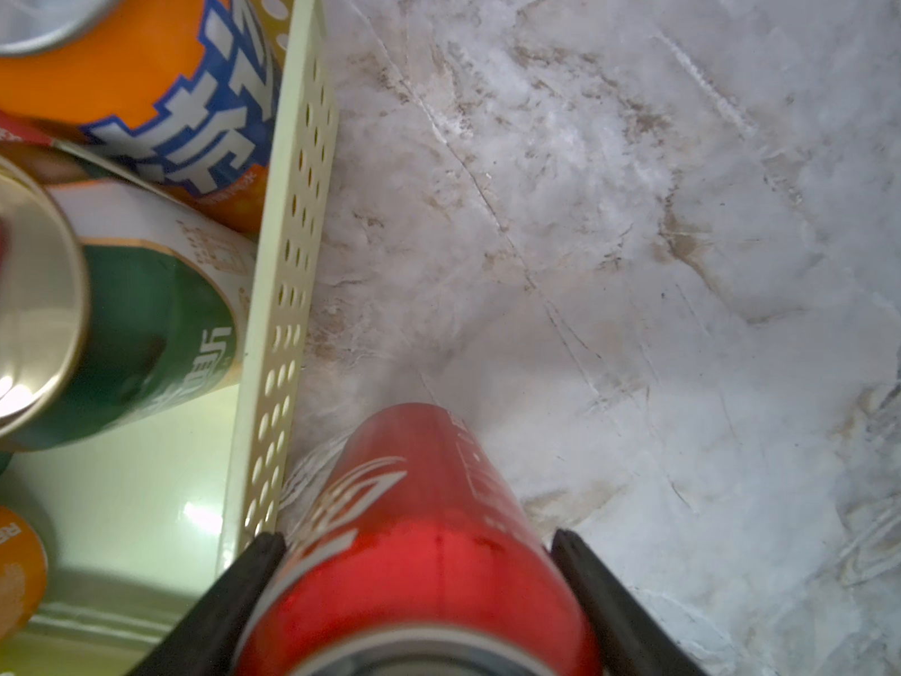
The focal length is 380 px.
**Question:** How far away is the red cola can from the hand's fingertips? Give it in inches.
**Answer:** Around 1.6 inches

